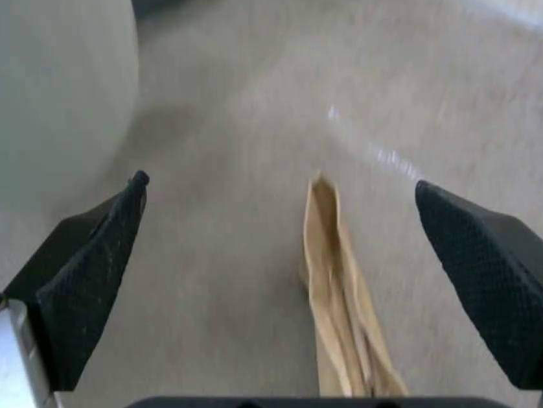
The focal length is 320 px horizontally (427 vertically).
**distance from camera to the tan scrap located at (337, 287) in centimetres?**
25.1

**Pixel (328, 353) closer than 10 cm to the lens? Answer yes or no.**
No

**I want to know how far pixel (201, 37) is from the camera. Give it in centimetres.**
53.9

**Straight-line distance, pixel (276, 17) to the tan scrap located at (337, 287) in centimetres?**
44.2

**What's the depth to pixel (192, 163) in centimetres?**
39.0

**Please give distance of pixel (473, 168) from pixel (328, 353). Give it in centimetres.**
26.5

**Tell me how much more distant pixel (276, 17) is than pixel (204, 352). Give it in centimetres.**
29.5

